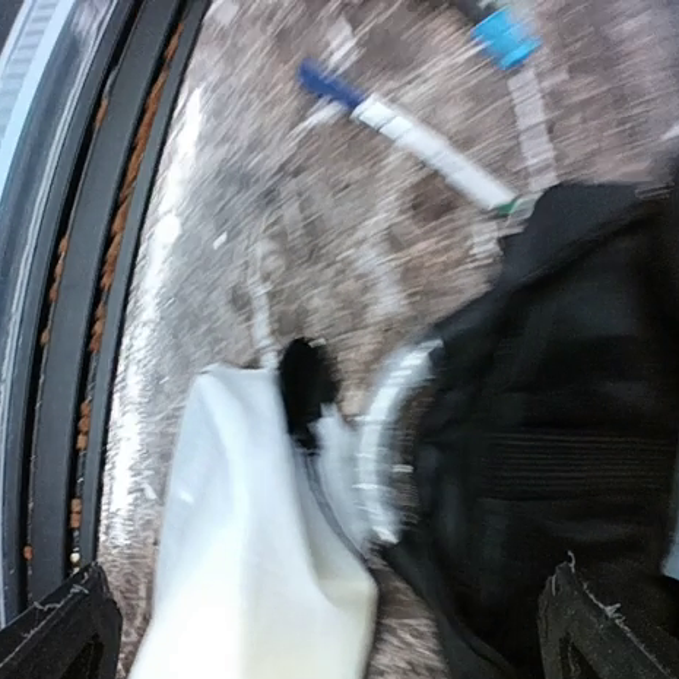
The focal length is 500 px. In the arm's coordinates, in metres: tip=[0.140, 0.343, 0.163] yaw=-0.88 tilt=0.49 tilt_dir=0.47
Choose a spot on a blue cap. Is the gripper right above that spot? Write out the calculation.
Blue cap: pixel (505, 37)
Spot straight below the gripper: (305, 502)
Error right in the image ≈ 0.122 m
Error up in the image ≈ 0.242 m
Image right, in the arm's axes = (cos(yaw), sin(yaw)) = (cos(-0.88), sin(-0.88)) = (0.637, -0.771)
Image up, in the arm's axes = (-sin(yaw), cos(yaw)) = (0.771, 0.637)
Move = error right × image right + error up × image up = 0.122 × (0.637, -0.771) + 0.242 × (0.771, 0.637) = (0.264, 0.060) m
Goal = tip + move = (0.140, 0.343) + (0.264, 0.060) = (0.404, 0.403) m
Length of the move = √(0.264² + 0.060²) = 0.271 m
Lined up (within 0.02 m)? 0.271 ≥ 0.02, so no
